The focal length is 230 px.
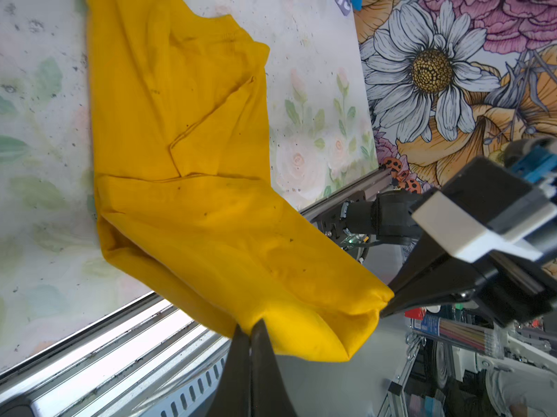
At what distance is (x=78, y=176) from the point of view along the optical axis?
0.615 feet

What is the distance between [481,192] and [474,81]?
0.625m

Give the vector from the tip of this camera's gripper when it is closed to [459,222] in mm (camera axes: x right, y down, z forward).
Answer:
(107, -41, 43)

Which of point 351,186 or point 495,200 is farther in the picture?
point 351,186

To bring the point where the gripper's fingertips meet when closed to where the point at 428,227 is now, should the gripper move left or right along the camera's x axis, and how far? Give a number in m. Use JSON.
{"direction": "right", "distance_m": 0.097}

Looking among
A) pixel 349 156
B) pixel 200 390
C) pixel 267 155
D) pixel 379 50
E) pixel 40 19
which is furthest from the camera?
pixel 379 50

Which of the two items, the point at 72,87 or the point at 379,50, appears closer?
the point at 72,87

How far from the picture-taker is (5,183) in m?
0.154

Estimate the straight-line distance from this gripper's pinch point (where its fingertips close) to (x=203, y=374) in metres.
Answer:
0.232

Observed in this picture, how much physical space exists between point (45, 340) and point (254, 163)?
0.866 ft

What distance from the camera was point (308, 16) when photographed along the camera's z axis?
0.463m

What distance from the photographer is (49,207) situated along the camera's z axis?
17.3cm

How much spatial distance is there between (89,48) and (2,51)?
0.061m

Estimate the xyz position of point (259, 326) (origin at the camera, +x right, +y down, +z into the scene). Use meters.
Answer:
(-0.008, 0.041, 0.088)

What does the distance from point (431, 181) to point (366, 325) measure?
2.038 feet

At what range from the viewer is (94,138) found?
0.191 m

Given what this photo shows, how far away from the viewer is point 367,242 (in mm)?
554

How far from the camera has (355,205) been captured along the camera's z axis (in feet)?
1.621

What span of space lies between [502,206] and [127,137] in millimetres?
268

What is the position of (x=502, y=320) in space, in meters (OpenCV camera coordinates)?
(0.170, 0.080, 0.206)

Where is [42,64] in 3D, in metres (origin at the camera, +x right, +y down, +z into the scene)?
(-0.198, -0.113, 0.170)

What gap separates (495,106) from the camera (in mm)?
579

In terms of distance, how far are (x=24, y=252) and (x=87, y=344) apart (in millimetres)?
91

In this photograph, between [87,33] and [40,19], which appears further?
[87,33]

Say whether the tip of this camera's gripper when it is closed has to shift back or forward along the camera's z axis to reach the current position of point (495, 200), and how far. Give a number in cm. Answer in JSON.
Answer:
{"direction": "forward", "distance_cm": 3.5}

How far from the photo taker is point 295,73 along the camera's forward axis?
16.75 inches

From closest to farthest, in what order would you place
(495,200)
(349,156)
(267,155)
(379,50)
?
(495,200) → (267,155) → (349,156) → (379,50)
